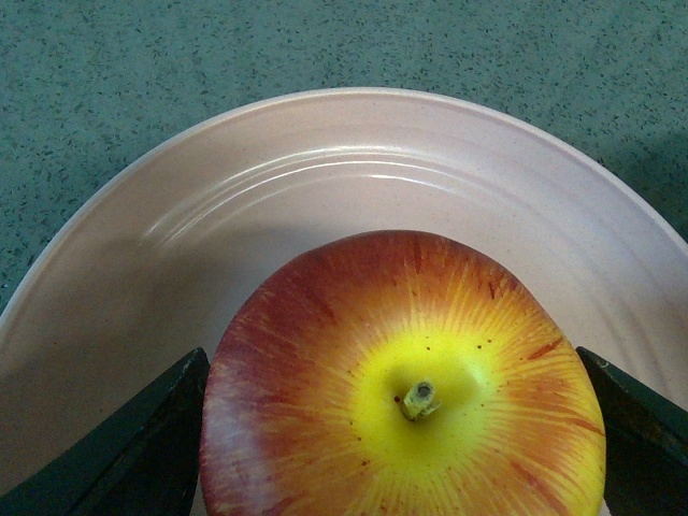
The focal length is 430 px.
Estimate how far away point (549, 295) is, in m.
0.14
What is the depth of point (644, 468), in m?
0.08
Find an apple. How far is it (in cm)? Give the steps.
Pixel: (392, 376)
Edge pixels: (210, 373), (585, 373)
Apparent span = 585 - 210 = 375 px
Physical span ~ 6.5 cm
Depth = focal length * physical span / apparent span = 430 * 6.5 / 375 = 7.5 cm
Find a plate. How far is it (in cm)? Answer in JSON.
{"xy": [142, 282], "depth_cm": 12.7}
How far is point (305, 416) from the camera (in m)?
0.06
